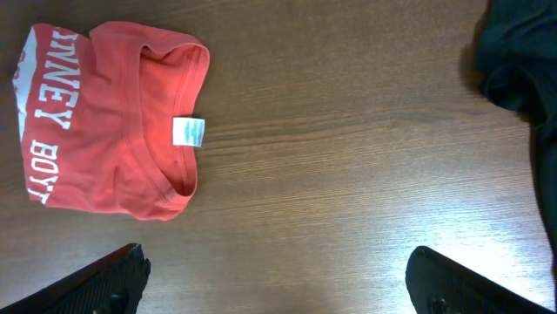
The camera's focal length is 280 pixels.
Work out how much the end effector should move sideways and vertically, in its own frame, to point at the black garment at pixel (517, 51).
right 0.254 m; up 0.049 m
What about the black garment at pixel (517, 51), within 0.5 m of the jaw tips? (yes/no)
yes
